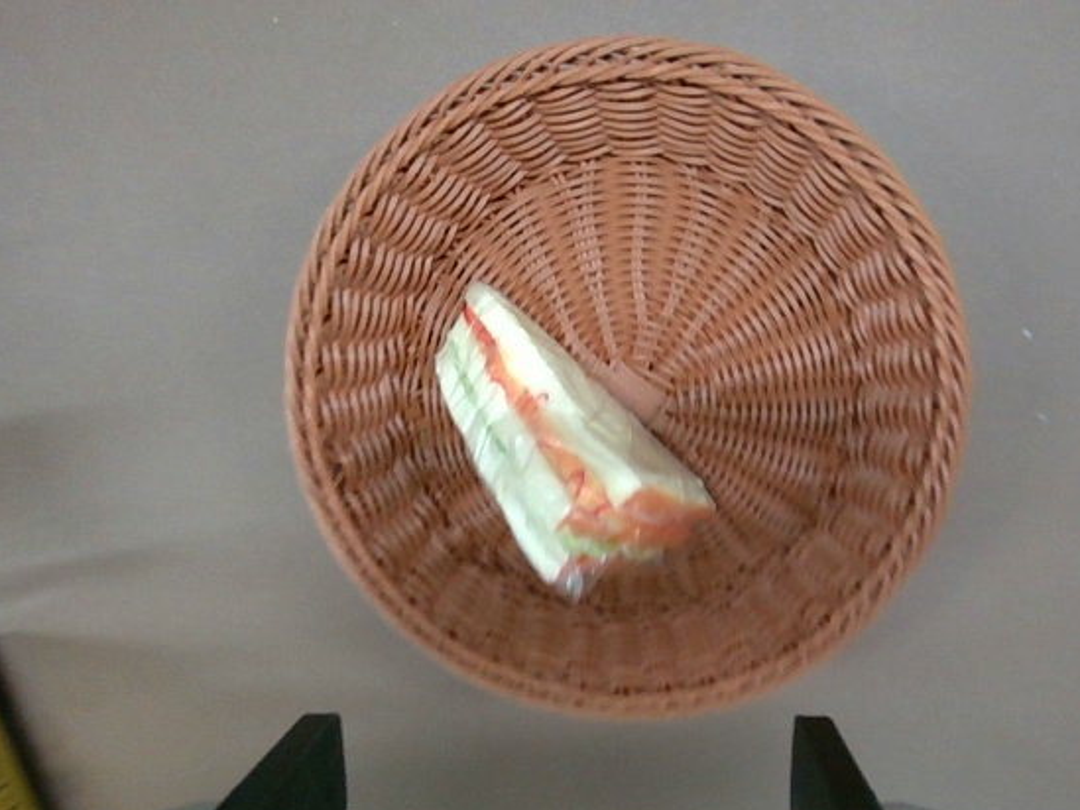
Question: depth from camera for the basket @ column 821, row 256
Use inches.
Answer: 13.4 in

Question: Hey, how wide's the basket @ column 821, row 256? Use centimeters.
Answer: 28.7 cm

